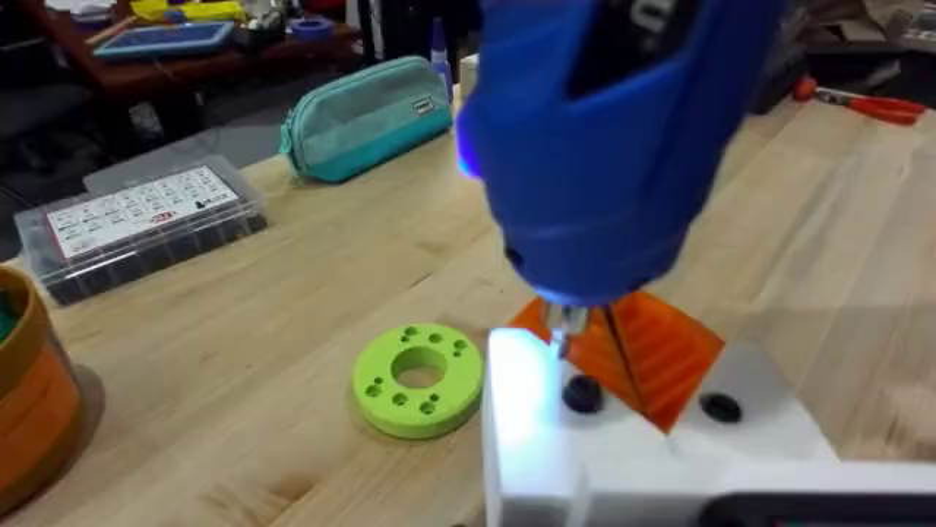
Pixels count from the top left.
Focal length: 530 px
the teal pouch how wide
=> 10.6 centimetres
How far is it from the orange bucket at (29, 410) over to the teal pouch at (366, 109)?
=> 44.3 centimetres
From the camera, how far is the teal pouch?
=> 62.5 centimetres
